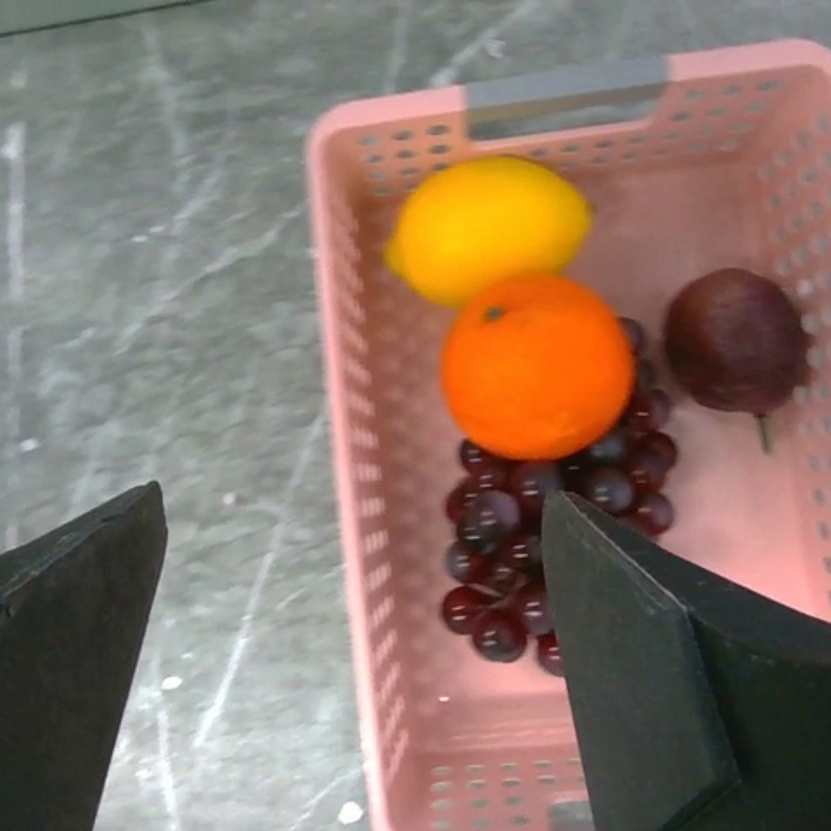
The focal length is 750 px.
**Question:** If rows were numbered upward starting from the bottom edge, which of the dark round fruit at [499, 636] or the lemon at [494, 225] would be in a lower-numbered row?
**Answer:** The dark round fruit

**Question:** Suppose a grasp at the current spot misses the lemon. Seen from the camera, which side of the lemon did the empty grasp land on, left or right?
**Answer:** Left

**Question:** To centre the pink basket at [722, 180] in the frame, would a left or right pan of the camera help?
**Answer:** Right

